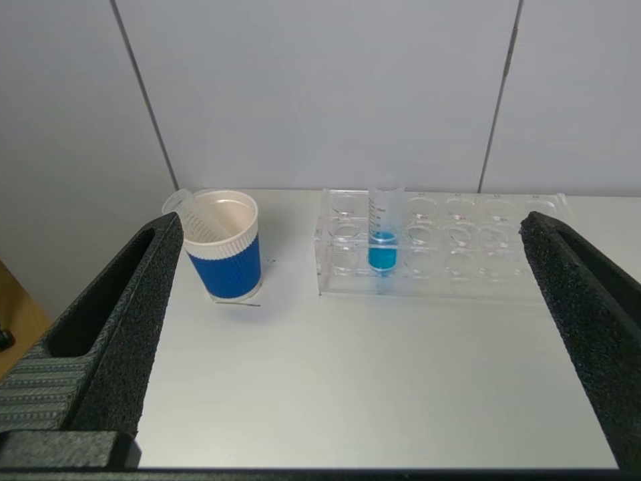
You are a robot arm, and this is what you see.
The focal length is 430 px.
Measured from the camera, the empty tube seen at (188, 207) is 17.3 inches away.
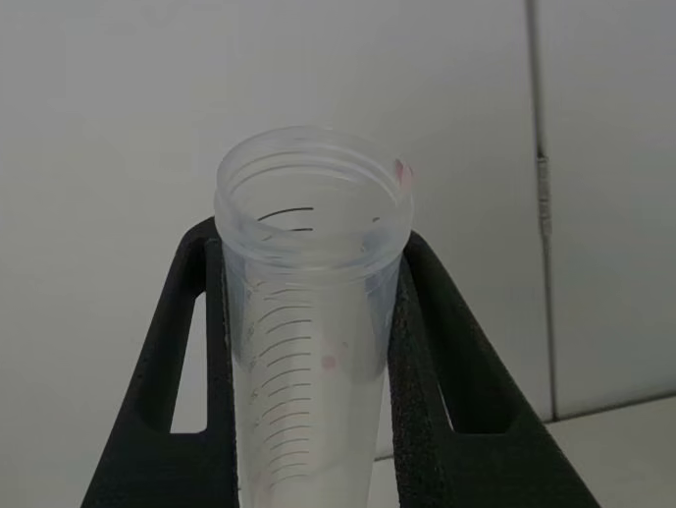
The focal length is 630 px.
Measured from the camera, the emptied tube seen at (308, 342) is 4.4 inches away.
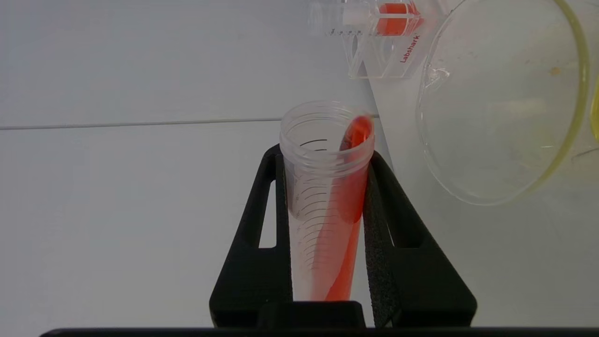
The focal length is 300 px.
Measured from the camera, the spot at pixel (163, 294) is 12.4 inches away.
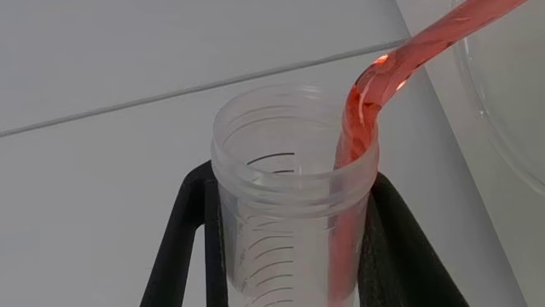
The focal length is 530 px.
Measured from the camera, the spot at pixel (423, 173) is 15.4 inches away.
